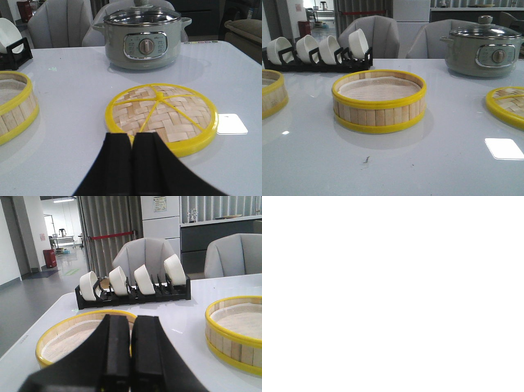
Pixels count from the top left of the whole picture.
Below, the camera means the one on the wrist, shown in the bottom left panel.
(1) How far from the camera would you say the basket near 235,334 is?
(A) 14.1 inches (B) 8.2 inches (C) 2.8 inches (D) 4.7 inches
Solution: A
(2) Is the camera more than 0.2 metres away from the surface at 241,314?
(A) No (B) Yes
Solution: B
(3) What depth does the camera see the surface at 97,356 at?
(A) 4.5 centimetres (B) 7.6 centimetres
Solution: B
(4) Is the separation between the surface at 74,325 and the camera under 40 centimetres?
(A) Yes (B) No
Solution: B
